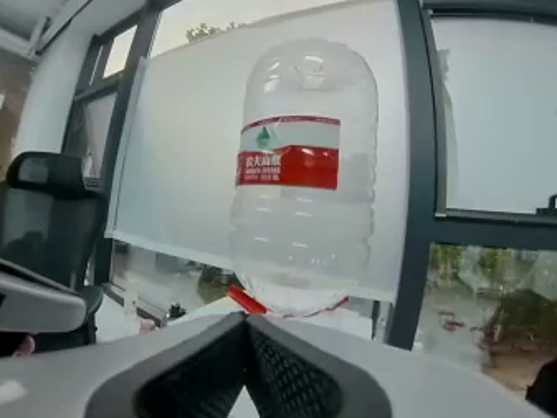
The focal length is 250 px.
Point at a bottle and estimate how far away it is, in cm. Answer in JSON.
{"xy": [303, 220], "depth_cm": 31.7}
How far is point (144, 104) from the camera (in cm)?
148.6
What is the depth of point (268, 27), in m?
1.07
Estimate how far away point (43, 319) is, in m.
0.12
